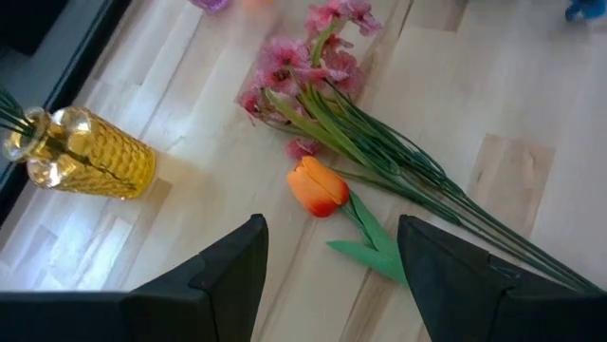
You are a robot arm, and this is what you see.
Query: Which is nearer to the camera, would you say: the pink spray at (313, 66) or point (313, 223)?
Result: The pink spray at (313, 66)
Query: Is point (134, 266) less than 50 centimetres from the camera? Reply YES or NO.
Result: YES
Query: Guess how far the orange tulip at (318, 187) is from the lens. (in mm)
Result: 218 millimetres
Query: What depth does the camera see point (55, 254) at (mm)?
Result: 320 millimetres
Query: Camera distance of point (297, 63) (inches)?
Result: 7.8 inches
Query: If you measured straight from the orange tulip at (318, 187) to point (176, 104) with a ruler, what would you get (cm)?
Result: 20.0 centimetres
